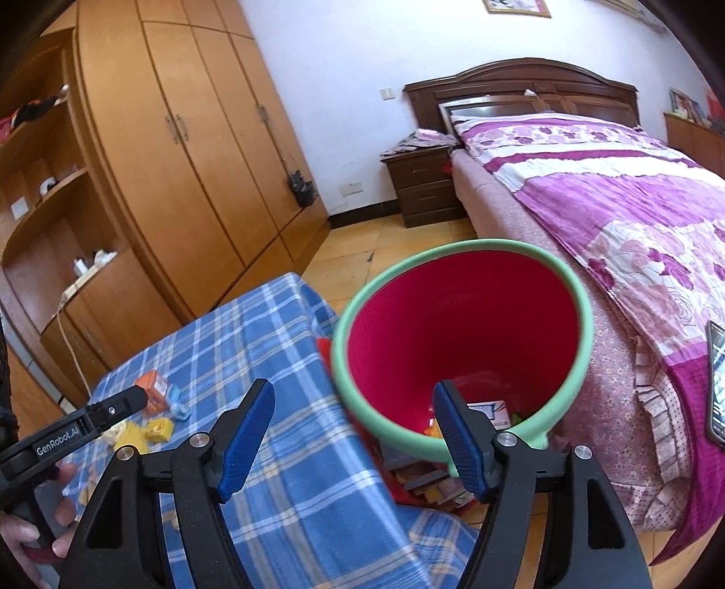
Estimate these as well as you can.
Input: how far apart the point at (442,398) and the red green-rimmed plastic bin seen at (462,345)
Output: 0.315 m
Input: Which is nearer to us in this shot, the red green-rimmed plastic bin seen at (462,345) or the point at (200,147)?
Output: the red green-rimmed plastic bin seen at (462,345)
Input: Estimate depth: the point at (223,366).
Output: 0.342 m
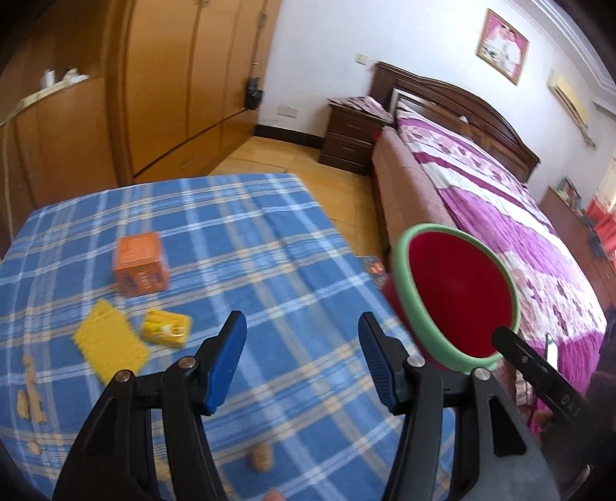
Input: how far apart the yellow packet seen at (166,330) and the point at (309,451)
Output: 0.154 m
Input: Which is nearer to us in this shot, the point at (123,251) or the point at (236,217)?
Output: the point at (123,251)
Input: Estimate depth: the yellow packet seen at (166,330).
Output: 0.168 m
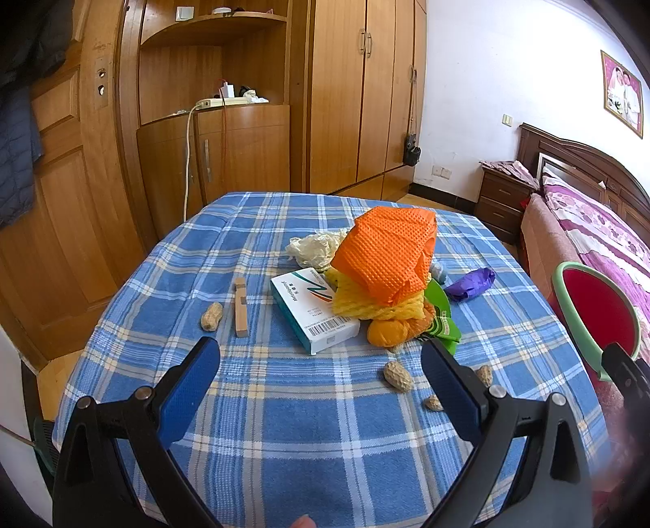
Input: how far apart the point at (411,71) and the checked table seen at (284,427)
Output: 2.042 m
Input: Which is nearer to us in this shot, the checked table seen at (284,427) or the point at (483,183)?
Output: the checked table seen at (284,427)
Input: Estimate depth: the point at (411,71).
Output: 1.303 m
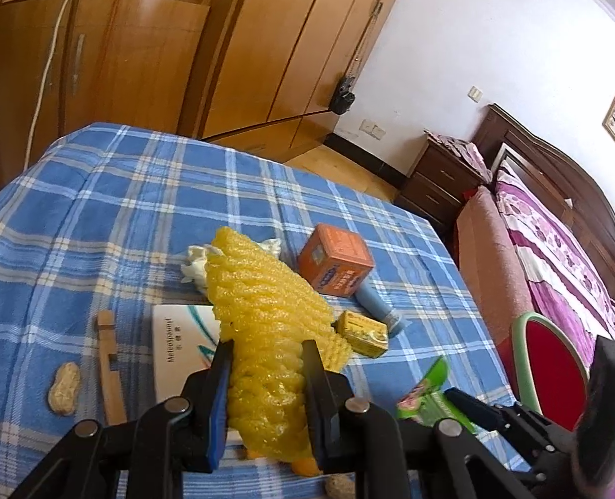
Input: how far apart the point at (462,349) and the blue checked table seen at (76,238)
Output: 0.392 m
Input: Which is nearer to us in this shot, the blue checked table seen at (76,238) or the point at (276,371)?
Output: the point at (276,371)
Input: Estimate depth: the point at (311,315).
Output: 0.124 m
